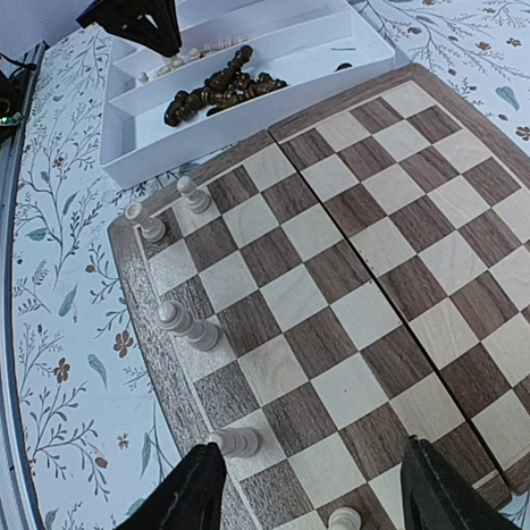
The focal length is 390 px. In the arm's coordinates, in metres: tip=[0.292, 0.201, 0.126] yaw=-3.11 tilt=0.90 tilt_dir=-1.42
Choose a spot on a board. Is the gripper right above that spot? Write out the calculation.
Board: at (317, 367)
Spot straight below the gripper: (339, 449)
Offset right in the image ≈ -0.011 m
Offset up in the image ≈ 0.044 m
Image right, in the arm's axes = (cos(yaw), sin(yaw)) = (cos(-3.11), sin(-3.11)) = (-1.000, -0.032)
Image up, in the arm's axes = (-sin(yaw), cos(yaw)) = (0.032, -1.000)
Move = offset right × image right + offset up × image up = -0.011 × (-1.000, -0.032) + 0.044 × (0.032, -1.000) = (0.012, -0.044) m
Goal = tip + move = (0.292, 0.201) + (0.012, -0.044) = (0.304, 0.157) m
Distance to move = √(0.012² + (-0.044)²) = 0.046 m
Lined up (within 0.02 m)? 0.046 ≥ 0.02, so no
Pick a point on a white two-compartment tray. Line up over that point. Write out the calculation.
White two-compartment tray: at (306, 33)
Spot straight below the gripper: (339, 449)
Offset right in the image ≈ -0.010 m
Offset up in the image ≈ 0.359 m
Image right, in the arm's axes = (cos(yaw), sin(yaw)) = (cos(-3.11), sin(-3.11)) = (-1.000, -0.032)
Image up, in the arm's axes = (-sin(yaw), cos(yaw)) = (0.032, -1.000)
Move = offset right × image right + offset up × image up = -0.010 × (-1.000, -0.032) + 0.359 × (0.032, -1.000) = (0.021, -0.359) m
Goal = tip + move = (0.292, 0.201) + (0.021, -0.359) = (0.313, -0.158) m
Distance to move = √(0.021² + (-0.359)²) = 0.360 m
Lined up to begin with (within 0.02 m)? 0.360 ≥ 0.02, so no
